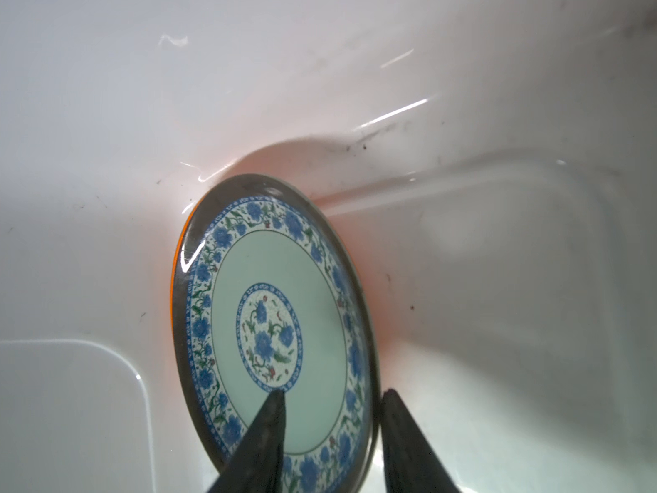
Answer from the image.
**Question:** Could you check which is nearer to the camera, the teal-patterned plate near [276, 317] or the spot at [334, 436]?
**Answer:** spot at [334, 436]

**Question:** How far off is the spot at [491, 249] from whoever took this picture in millimetres? Number only.
**Answer:** 95

**Question:** What depth does the camera see the spot at [434, 368] at in millimetres? Number only.
**Answer:** 110

